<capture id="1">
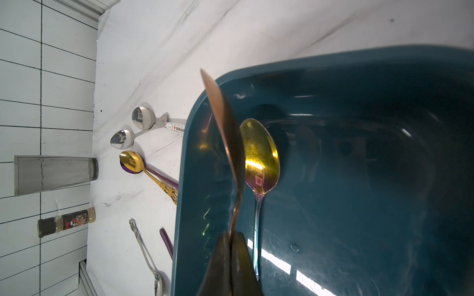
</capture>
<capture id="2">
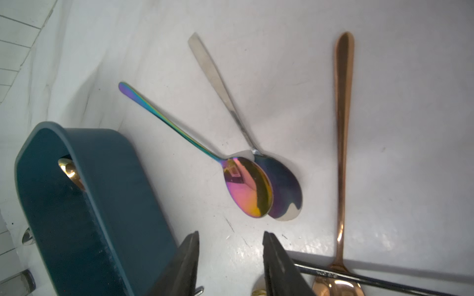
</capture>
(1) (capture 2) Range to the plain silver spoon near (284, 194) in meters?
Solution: 0.126
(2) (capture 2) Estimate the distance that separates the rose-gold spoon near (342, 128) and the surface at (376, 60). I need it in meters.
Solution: 0.042
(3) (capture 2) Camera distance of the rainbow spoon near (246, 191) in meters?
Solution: 0.132
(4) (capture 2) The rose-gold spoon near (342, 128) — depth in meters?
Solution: 0.116
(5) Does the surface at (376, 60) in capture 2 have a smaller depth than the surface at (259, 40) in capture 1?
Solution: Yep
